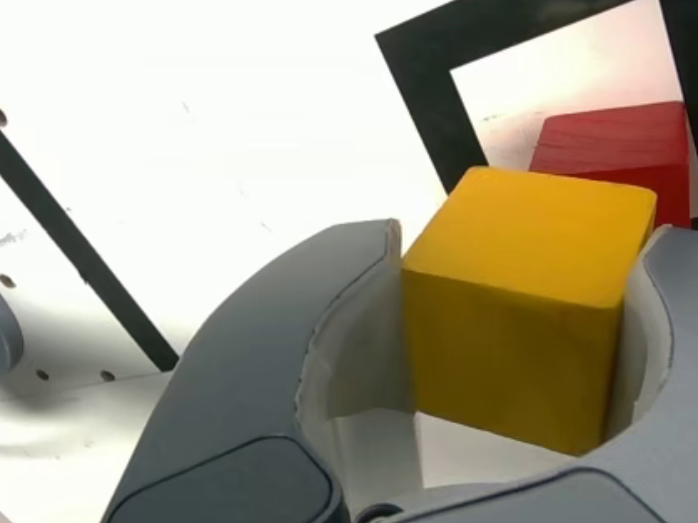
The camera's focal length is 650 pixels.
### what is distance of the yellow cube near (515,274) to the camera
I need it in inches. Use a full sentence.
In this image, the depth of the yellow cube near (515,274) is roughly 4.1 in.

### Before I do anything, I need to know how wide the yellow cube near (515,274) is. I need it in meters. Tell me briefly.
The yellow cube near (515,274) is roughly 0.035 m across.

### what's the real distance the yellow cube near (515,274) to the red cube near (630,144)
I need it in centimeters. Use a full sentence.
The real-world distance between the yellow cube near (515,274) and the red cube near (630,144) is approximately 8.7 cm.

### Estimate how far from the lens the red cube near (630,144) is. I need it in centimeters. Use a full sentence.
Along the camera's viewing axis, the red cube near (630,144) is 17.1 cm out.

